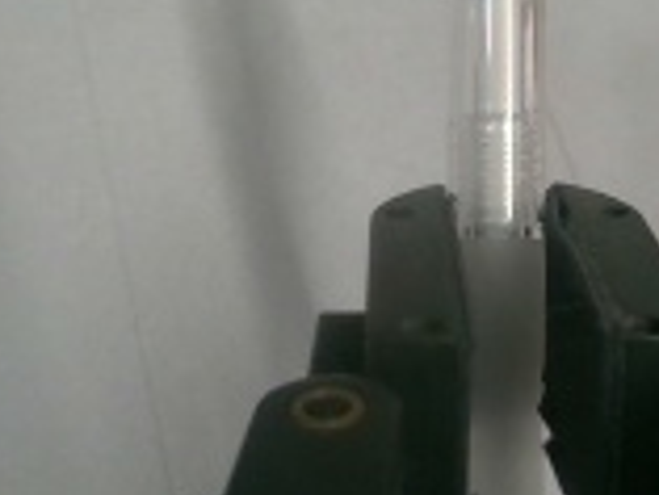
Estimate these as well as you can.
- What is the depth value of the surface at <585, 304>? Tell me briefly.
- The depth is 0.079 m.
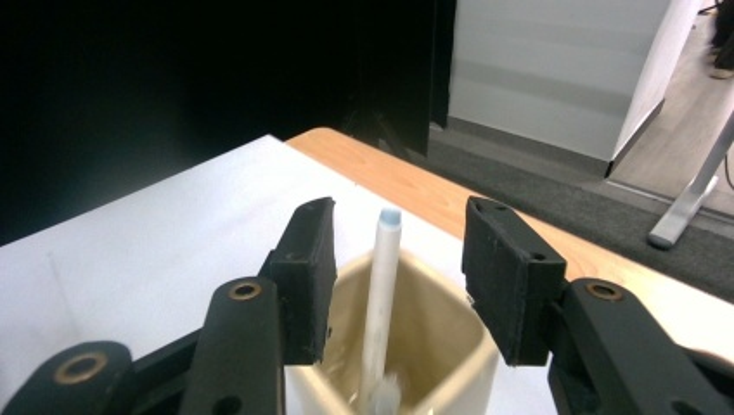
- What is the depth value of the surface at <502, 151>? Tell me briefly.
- The depth is 1.692 m.
